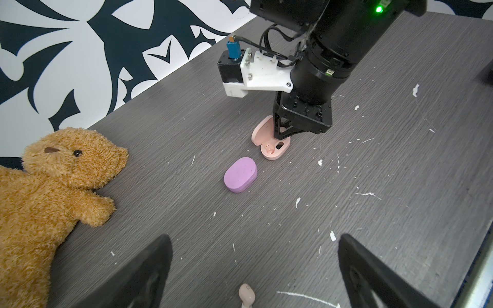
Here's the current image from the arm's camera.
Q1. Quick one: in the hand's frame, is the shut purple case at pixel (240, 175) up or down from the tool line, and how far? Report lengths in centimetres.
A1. In the end effector's frame, the vertical correction needed to align with the shut purple case at pixel (240, 175) is 7.7 centimetres down.

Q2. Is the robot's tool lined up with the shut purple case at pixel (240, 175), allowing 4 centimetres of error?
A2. no

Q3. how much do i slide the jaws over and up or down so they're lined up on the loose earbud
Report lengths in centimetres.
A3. Adjust 0.6 centimetres to the left and 15.7 centimetres down.

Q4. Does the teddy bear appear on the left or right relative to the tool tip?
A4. Hmm, left.

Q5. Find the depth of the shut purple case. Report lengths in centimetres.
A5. Approximately 28.1 centimetres.

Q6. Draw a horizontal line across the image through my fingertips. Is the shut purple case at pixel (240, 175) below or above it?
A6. In the image, the shut purple case at pixel (240, 175) is above the fingertips.

